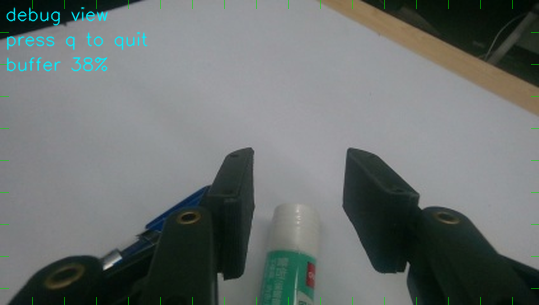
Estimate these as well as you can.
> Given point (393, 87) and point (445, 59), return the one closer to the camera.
That's point (393, 87).
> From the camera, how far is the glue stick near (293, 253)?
That's 130 mm.
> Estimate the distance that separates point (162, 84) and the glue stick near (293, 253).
Somewhere around 171 mm.
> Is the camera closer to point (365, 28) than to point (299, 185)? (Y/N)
N.
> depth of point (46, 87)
The depth is 206 mm.
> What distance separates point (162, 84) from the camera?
Around 224 mm.
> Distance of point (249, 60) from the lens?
Looks like 257 mm.
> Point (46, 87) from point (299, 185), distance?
Best guess: 202 mm.
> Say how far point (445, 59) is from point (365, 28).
Around 106 mm.
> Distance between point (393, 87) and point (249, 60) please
My estimate is 137 mm.
